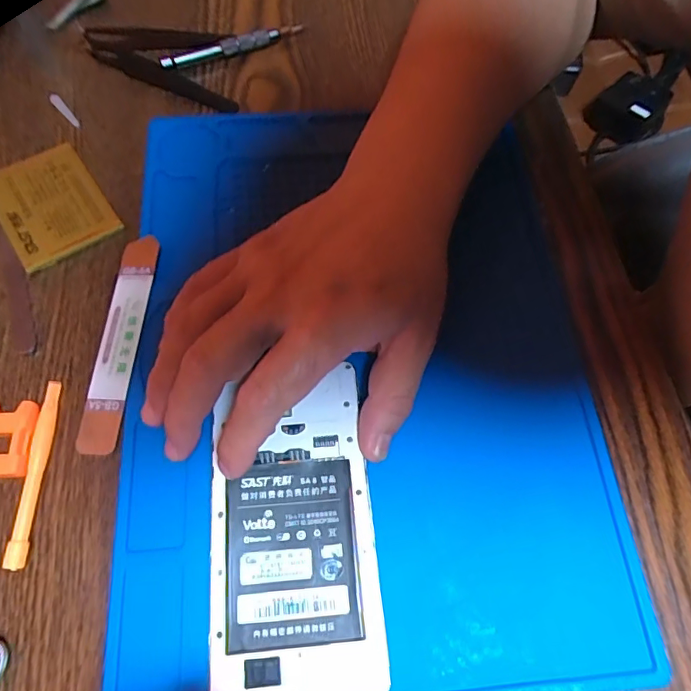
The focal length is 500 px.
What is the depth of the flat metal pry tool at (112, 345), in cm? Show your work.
Edge pixels: (146, 236), (93, 455)
Actual size parallel to the image plane ≈ 11.5 cm
Size in pixels = √((146 − 93)² + (455 − 236)²) = 225 px
Depth = focal length × actual size / size in pixels = 500 × 11.5 / 225 = 25.6 cm
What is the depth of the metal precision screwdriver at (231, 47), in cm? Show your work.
Edge pixels: (158, 62), (304, 29)
Actual size parallel to the image plane ≈ 10.1 cm
Size in pixels = √((304 − 158)² + (62 − 29)²) = 150 px
Depth = focal length × actual size / size in pixels = 500 × 10.1 / 150 = 33.7 cm
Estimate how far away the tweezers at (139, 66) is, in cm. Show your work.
Edge pixels: (85, 29), (238, 110)
Actual size parallel to the image plane ≈ 11.5 cm
Size in pixels = √((238 − 85)² + (110 − 29)²) = 173 px
Depth = focal length × actual size / size in pixels = 500 × 11.5 / 173 = 33.2 cm
